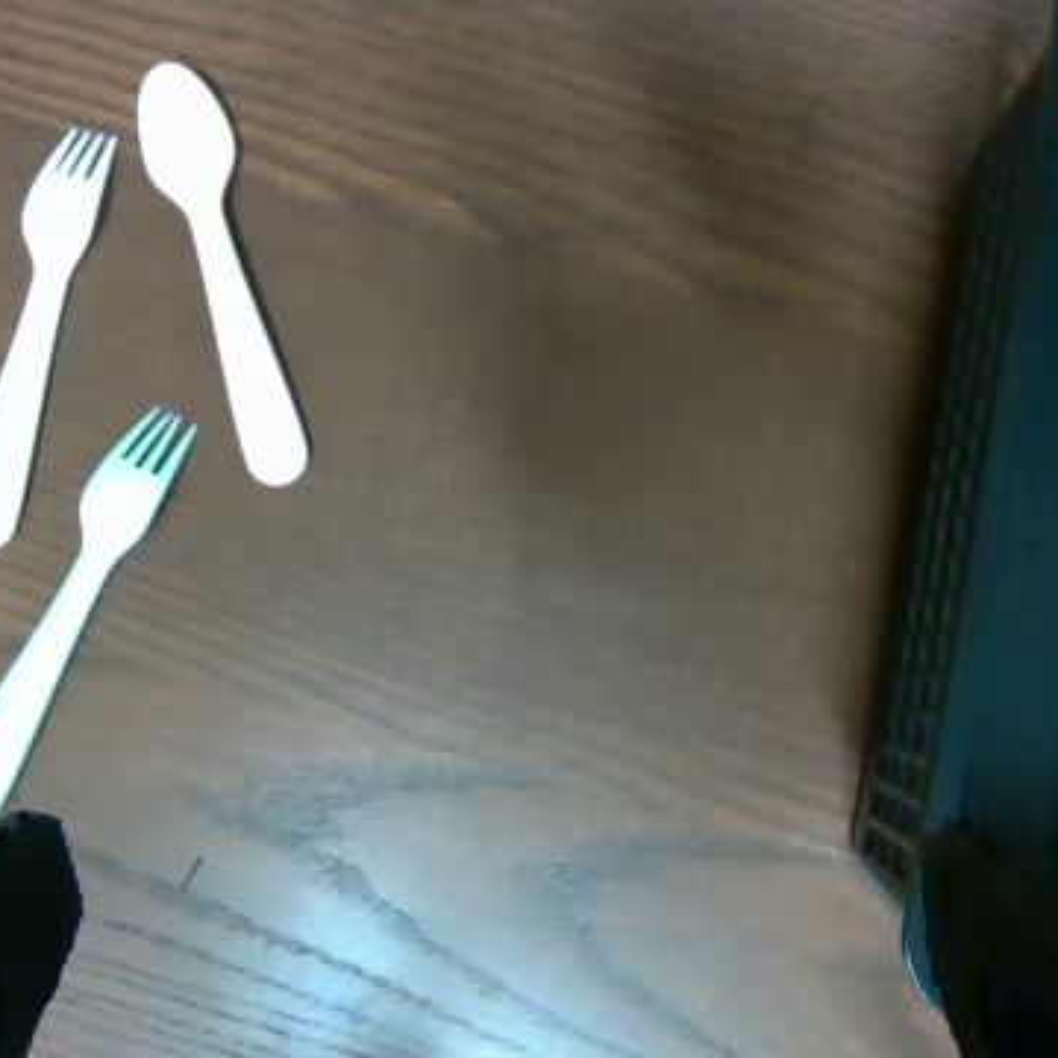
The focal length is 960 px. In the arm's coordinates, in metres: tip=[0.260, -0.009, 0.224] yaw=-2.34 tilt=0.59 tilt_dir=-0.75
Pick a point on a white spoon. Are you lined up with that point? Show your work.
White spoon: pixel (189, 142)
Spot straight below the gripper: (488, 718)
Error right in the image ≈ -0.113 m
Error up in the image ≈ 0.207 m
Image right, in the arm's axes = (cos(yaw), sin(yaw)) = (cos(-2.34), sin(-2.34)) = (-0.696, -0.718)
Image up, in the arm's axes = (-sin(yaw), cos(yaw)) = (0.718, -0.696)
Move = error right × image right + error up × image up = -0.113 × (-0.696, -0.718) + 0.207 × (0.718, -0.696) = (0.227, -0.063) m
Goal = tip + move = (0.260, -0.009) + (0.227, -0.063) = (0.487, -0.072) m
Distance to move = √(0.227² + (-0.063)²) = 0.236 m
Lined up (within 0.02 m)? 0.236 ≥ 0.02, so no
